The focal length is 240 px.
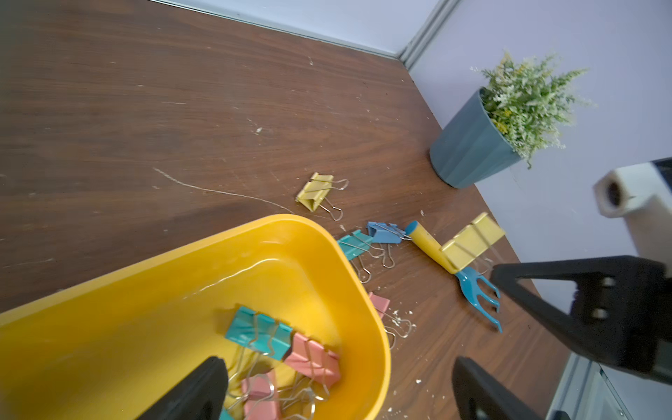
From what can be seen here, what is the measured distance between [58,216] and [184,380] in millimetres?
205

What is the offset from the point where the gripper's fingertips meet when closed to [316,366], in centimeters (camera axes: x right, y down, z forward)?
(-1.8, 6.7, 11.6)

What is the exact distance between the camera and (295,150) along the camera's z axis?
322 millimetres

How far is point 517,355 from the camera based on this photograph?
37.6 centimetres

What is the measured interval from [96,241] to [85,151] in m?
0.082

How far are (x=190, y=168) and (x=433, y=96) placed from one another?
0.578 m

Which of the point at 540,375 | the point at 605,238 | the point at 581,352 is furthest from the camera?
the point at 605,238

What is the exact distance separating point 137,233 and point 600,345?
0.350 m

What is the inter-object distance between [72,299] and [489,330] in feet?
1.519

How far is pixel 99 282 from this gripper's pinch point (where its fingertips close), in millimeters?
135

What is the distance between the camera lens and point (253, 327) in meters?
0.198

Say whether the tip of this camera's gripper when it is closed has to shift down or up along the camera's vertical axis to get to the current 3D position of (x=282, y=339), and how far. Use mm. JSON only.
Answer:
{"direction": "down", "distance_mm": 41}

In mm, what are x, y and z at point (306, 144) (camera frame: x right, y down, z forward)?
(-43, -108, 335)

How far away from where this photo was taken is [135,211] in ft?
0.682

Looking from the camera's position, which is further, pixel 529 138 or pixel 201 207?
pixel 529 138

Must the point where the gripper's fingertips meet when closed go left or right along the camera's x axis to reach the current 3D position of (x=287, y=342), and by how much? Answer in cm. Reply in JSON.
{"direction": "left", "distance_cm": 4.3}

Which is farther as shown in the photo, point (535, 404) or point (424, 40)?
point (424, 40)

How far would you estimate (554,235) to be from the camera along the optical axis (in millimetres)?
477

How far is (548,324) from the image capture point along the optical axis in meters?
0.170

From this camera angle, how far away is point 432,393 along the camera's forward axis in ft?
0.909

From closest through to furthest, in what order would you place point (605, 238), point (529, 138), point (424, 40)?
1. point (529, 138)
2. point (605, 238)
3. point (424, 40)

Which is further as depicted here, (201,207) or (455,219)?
(455,219)

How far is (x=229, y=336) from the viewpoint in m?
0.191

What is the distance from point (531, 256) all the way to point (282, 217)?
0.569 m

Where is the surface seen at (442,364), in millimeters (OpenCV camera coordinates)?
(135, 165, 300)

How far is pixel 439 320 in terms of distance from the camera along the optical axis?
326 millimetres

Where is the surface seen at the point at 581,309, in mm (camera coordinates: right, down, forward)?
(181, 57, 173)
